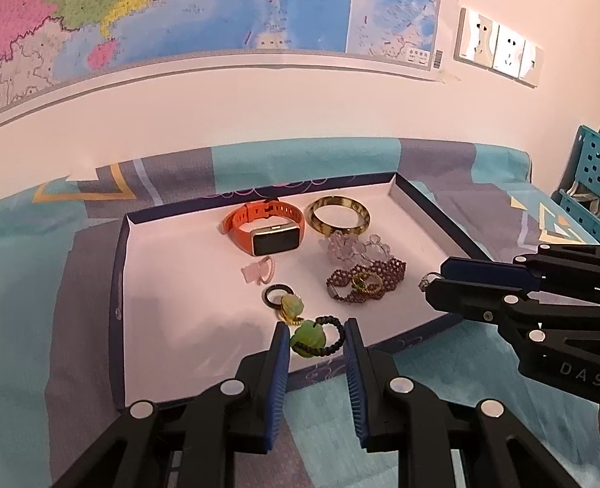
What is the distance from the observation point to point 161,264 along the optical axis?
24.2cm

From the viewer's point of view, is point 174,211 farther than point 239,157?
No

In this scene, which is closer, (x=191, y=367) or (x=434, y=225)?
(x=191, y=367)

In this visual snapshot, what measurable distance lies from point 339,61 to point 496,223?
0.925 feet

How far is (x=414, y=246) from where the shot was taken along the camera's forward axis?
0.28 meters

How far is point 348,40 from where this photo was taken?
29.9cm

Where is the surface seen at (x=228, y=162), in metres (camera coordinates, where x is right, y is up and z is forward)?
(-0.082, 0.094, 0.333)

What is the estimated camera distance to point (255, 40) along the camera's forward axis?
10.73 inches

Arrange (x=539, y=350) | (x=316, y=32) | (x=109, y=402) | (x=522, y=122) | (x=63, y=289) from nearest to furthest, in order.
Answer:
(x=539, y=350), (x=109, y=402), (x=63, y=289), (x=316, y=32), (x=522, y=122)

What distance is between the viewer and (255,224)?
0.29 metres

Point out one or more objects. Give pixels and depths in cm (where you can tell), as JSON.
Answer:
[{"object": "map", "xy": [165, 0]}, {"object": "black band", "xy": [312, 336]}, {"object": "orange smartwatch", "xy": [265, 230], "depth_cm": 24.6}, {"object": "maroon bead bracelet", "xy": [368, 282]}, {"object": "pale green stone ring", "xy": [288, 305]}, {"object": "amber bangle", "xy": [340, 216]}]

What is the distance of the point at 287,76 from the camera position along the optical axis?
0.31m

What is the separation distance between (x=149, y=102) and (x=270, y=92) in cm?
13.9

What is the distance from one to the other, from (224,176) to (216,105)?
8.4cm

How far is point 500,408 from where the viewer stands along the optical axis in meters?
0.06

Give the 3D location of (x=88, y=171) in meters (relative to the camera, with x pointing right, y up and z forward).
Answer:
(-0.252, 0.088, 0.287)

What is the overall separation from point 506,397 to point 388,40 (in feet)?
1.31

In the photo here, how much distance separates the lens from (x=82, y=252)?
0.24m
